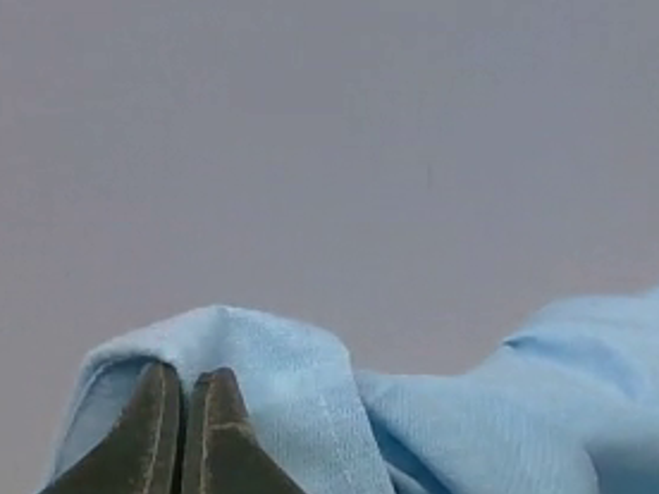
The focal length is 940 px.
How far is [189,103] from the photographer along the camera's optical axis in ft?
1.775

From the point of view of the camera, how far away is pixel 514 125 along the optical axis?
636 mm

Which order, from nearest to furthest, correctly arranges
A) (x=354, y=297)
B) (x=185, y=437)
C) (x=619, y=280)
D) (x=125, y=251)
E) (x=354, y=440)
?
(x=185, y=437) → (x=354, y=440) → (x=125, y=251) → (x=354, y=297) → (x=619, y=280)

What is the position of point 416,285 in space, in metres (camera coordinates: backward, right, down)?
(-0.665, 0.059, 0.027)

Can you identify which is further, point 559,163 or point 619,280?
point 619,280

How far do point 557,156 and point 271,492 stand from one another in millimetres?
600

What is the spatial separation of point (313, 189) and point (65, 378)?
19.6cm

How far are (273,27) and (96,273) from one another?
17.8cm

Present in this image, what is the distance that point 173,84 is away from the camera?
53.3cm

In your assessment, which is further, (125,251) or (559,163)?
(559,163)

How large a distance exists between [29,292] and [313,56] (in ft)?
0.715

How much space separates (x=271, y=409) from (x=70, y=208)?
15.97 inches

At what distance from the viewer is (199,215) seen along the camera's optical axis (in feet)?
1.848

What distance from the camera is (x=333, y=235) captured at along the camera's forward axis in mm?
612

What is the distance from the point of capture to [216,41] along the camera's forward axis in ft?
1.744

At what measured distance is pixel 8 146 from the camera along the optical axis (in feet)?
1.682

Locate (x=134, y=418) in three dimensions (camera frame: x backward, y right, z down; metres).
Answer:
(-0.117, -0.025, 0.022)

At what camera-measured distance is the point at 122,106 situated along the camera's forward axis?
52.8 cm

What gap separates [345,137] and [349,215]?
0.181 feet

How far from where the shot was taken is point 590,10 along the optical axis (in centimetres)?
62.2

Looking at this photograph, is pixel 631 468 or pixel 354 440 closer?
pixel 354 440

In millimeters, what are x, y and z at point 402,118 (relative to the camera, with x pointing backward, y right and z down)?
(-595, 44, -80)

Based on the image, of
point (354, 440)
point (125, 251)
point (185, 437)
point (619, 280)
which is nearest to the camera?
point (185, 437)
